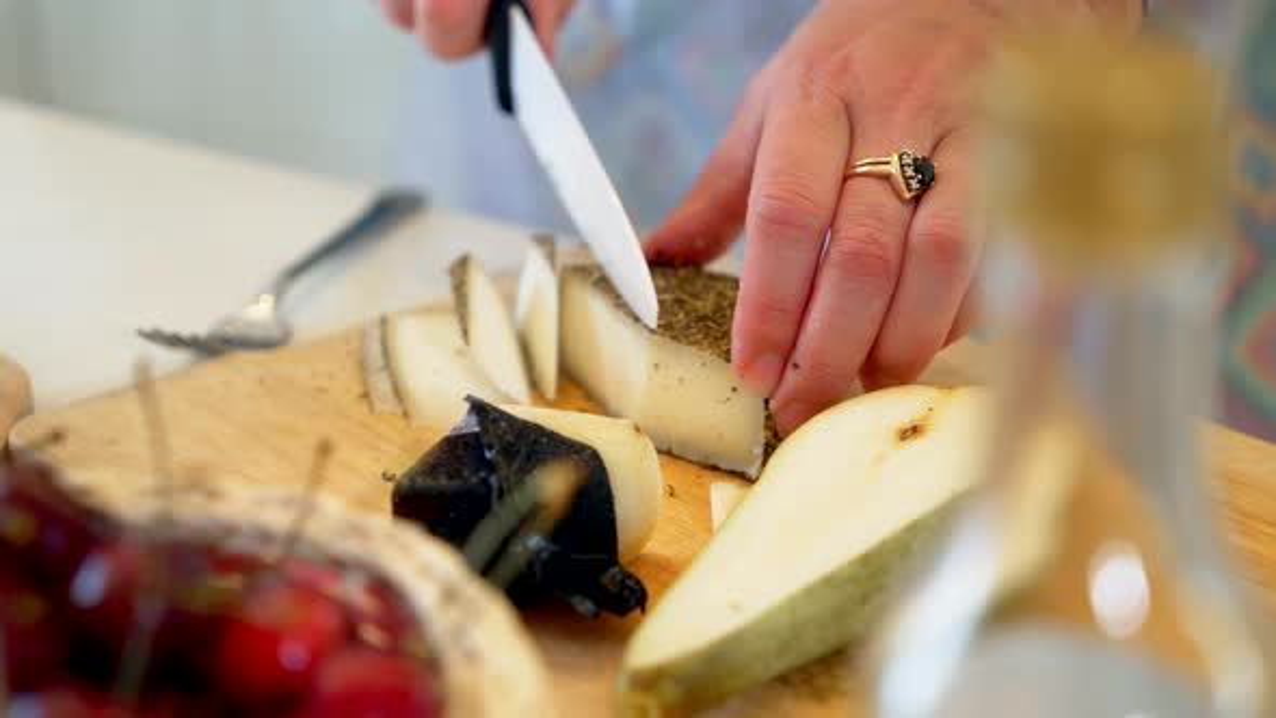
From the lens, the gold ring located at [898, 171] is about 502 mm away.
From where the picture was taken, the bottle cap located at [1099, 145] is about 265 mm away.
Seen from the camera, the cheese slice on board located at [667, 364] lies at a depth of 530 mm.
The distance from the camera to the spot at [392, 556] is 335 mm.
distance from the gold ring located at [898, 171] to the cheese slice on board located at [667, 364] is roughly 81 mm
Measured from the camera, the spot at [697, 336] is 529 mm away.
Out of the spot at [794, 303] and the spot at [1181, 217], the one further from the camera is the spot at [794, 303].
From the bottle cap located at [1099, 145] to the spot at [392, 556] it is 139 mm.
